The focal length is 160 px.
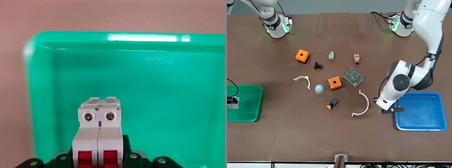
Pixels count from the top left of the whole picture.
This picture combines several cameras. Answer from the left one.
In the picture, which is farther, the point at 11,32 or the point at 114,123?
the point at 11,32

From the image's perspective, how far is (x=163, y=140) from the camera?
0.281 metres

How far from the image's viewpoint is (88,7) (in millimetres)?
237

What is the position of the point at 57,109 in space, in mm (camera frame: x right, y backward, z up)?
(-94, -276, -45)

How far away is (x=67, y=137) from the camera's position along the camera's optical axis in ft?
0.945

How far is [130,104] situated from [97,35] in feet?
0.402

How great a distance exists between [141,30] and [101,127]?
16.7 cm

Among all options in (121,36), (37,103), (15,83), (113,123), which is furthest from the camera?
(15,83)

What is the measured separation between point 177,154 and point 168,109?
9.1 centimetres

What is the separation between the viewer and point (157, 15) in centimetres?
23.6

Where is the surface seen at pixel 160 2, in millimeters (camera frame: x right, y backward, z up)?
(70, -231, 119)

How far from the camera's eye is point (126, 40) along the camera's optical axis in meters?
0.218

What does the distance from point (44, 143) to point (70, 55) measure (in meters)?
0.154

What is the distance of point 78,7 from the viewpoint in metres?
0.238

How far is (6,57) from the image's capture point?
0.259 metres

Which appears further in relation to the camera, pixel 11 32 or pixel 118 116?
pixel 11 32

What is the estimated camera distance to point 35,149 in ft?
0.866
